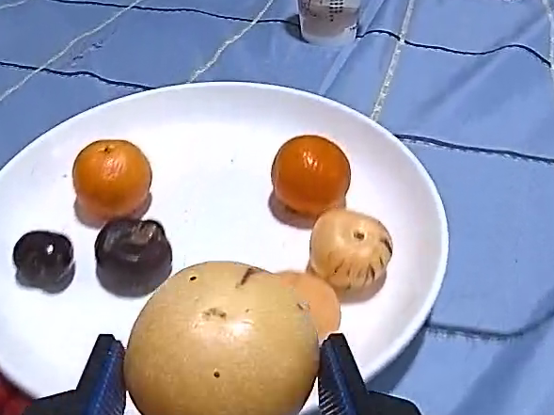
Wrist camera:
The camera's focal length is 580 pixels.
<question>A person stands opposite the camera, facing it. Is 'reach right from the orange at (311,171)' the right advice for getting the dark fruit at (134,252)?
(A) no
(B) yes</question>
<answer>(B)</answer>
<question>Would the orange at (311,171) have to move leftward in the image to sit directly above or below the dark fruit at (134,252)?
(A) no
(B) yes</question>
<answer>(B)</answer>
